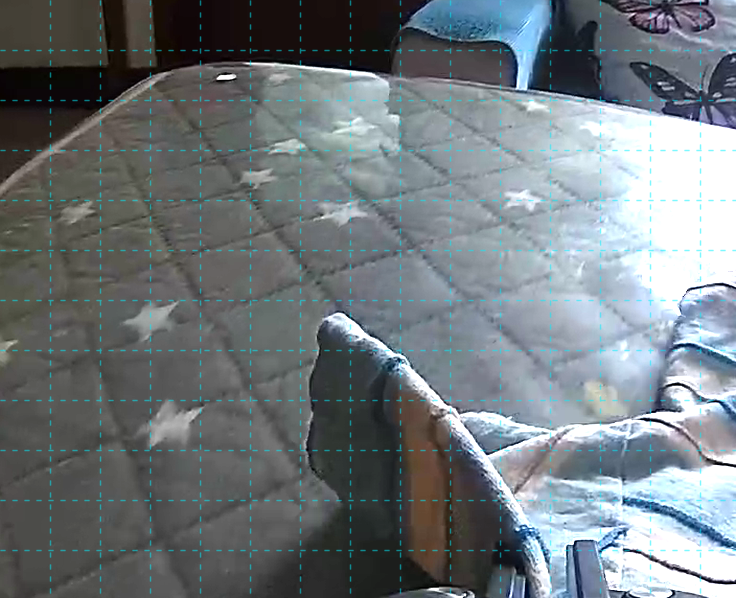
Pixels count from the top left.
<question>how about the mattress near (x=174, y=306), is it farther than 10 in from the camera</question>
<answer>yes</answer>
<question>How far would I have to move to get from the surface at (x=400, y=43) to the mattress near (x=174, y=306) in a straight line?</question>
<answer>approx. 39 in</answer>
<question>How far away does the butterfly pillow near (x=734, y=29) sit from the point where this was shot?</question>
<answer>approx. 53 in</answer>
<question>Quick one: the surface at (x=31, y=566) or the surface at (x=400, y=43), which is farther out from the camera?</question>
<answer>the surface at (x=400, y=43)</answer>
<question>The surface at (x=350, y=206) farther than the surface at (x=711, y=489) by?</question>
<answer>approx. 8 in</answer>
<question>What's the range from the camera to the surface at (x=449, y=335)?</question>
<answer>approx. 14 in</answer>
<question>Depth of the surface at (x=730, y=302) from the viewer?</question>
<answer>approx. 14 in</answer>
